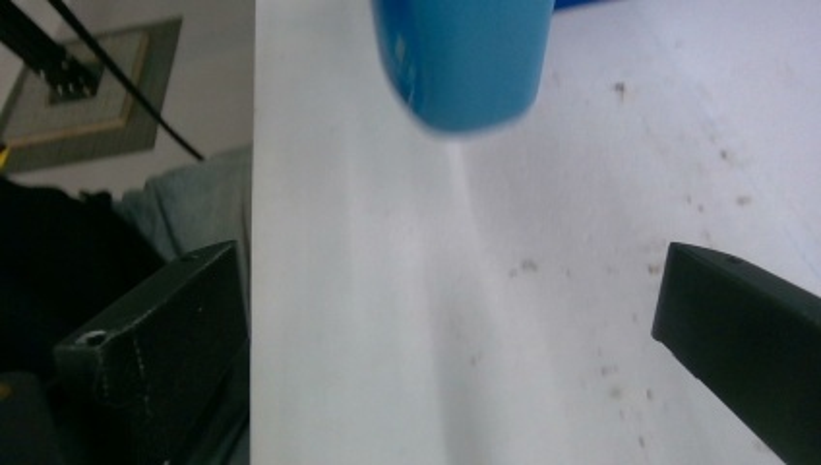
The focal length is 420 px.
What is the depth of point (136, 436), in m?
0.060
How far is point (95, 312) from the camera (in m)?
0.293
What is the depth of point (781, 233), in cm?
22.2
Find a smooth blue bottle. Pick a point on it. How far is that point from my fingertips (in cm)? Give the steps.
Where the fingertips would meet: at (443, 256), depth ≈ 11.2 cm
Smooth blue bottle: at (459, 45), depth ≈ 10.7 cm
Ahead = object depth − fingertip depth = 10.7 − 11.2 = -0.5 cm
Right of the fingertips ≈ 0.4 cm
Down from the fingertips ≈ -5.4 cm
Total distance = √(ahead² + right² + down²) = √((-0.5)² + 0.4² + (-5.4)²) = 5.4 cm
